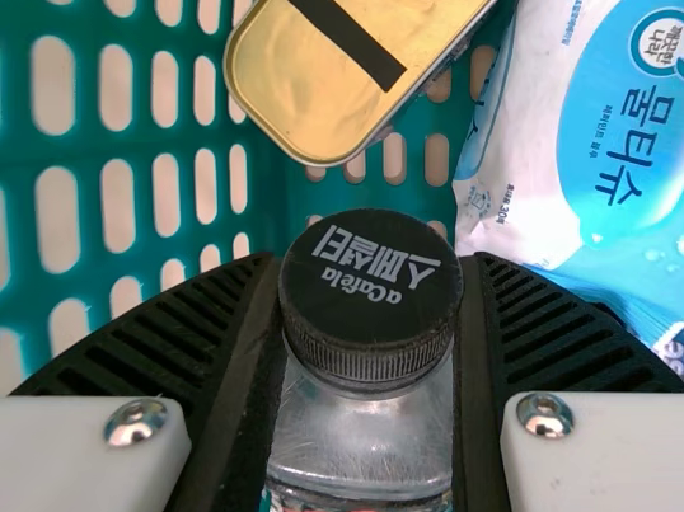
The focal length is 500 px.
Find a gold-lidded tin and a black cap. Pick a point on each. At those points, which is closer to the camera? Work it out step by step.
Gold-lidded tin: pixel (369, 8), depth ≈ 15.4 cm
Black cap: pixel (371, 282), depth ≈ 10.5 cm
Comparison: 10.5 < 15.4
Closer: black cap
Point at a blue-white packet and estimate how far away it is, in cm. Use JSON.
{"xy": [614, 161], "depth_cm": 15.5}
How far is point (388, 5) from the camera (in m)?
0.153
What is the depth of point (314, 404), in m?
0.111
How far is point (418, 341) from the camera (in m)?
0.097
